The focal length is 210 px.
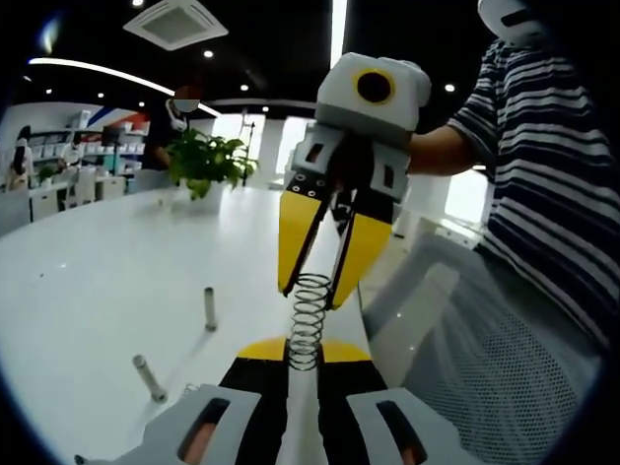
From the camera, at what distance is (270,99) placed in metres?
4.07

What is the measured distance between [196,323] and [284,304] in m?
0.13

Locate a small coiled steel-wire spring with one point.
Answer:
[309, 320]

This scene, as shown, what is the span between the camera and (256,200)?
1210 millimetres

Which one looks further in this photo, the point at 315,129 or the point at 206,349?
the point at 206,349

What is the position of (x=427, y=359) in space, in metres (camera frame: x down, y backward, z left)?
(0.153, -0.191, -0.145)

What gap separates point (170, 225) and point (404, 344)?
2.172ft

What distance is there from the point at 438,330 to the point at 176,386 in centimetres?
29.9

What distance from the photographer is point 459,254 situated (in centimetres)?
21.7

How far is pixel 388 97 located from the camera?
0.11 m

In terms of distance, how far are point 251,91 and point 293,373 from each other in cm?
509.7

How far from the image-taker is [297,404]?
144 millimetres

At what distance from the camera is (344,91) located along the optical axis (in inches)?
4.74

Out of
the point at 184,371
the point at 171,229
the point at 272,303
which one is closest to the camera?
the point at 184,371

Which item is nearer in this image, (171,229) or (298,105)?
(171,229)

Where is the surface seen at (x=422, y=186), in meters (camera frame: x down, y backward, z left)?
(-1.020, -4.008, -2.448)

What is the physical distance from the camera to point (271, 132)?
4403mm

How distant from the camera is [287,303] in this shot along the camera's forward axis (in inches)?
12.03
